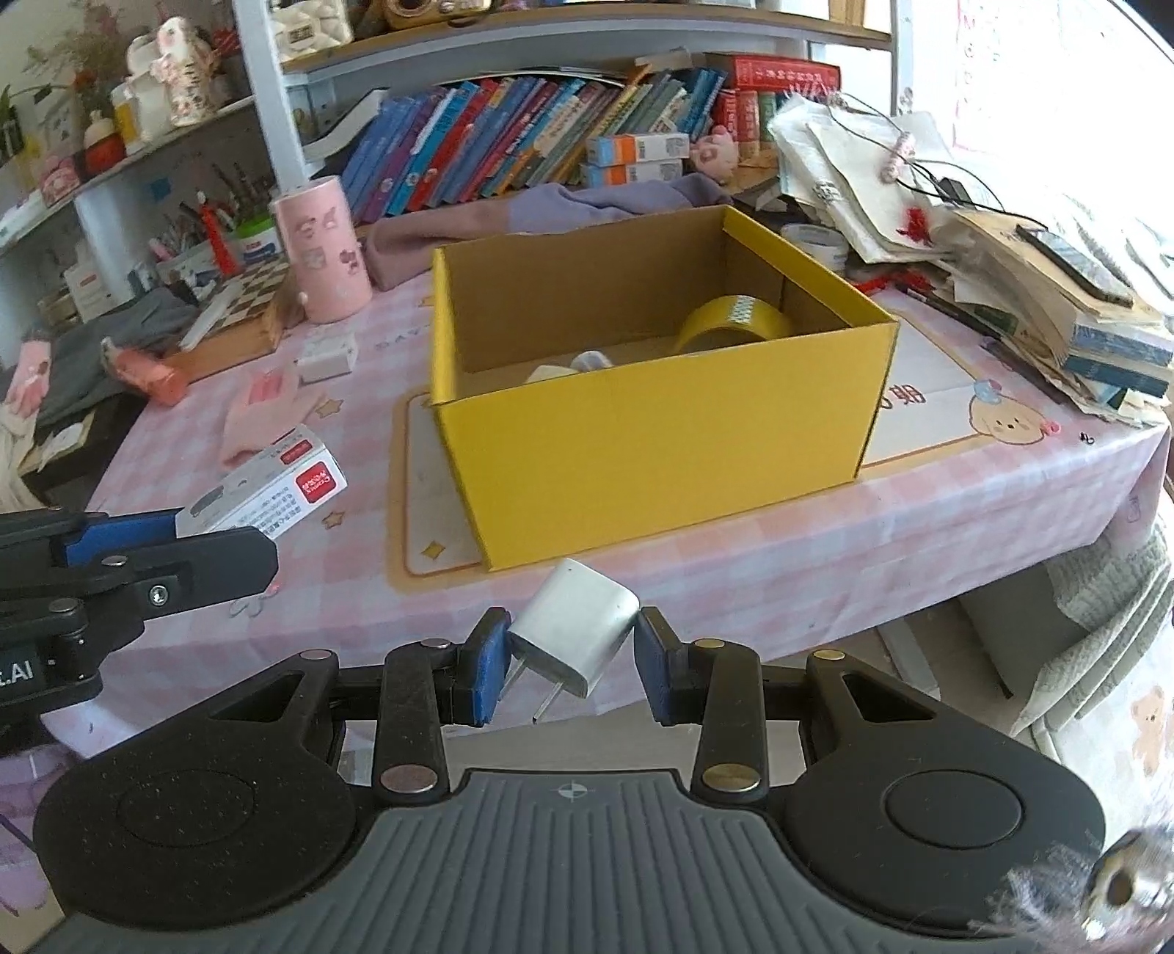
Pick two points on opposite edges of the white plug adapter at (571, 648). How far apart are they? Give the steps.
Physical span ≈ 2.5 cm
Opposite edges: (517, 614), (605, 670)
Apparent span = sqrt((605 - 517)^2 + (670 - 614)^2) = 104 px
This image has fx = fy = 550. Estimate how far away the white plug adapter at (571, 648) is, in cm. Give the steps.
Depth = focal length * physical span / apparent span = 550 * 2.5 / 104 = 13.2 cm
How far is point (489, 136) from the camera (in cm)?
68.7
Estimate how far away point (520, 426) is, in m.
0.240
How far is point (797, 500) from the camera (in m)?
0.320
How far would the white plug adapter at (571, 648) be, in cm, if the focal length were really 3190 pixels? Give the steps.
Depth = focal length * physical span / apparent span = 3190 * 2.5 / 104 = 76.7 cm
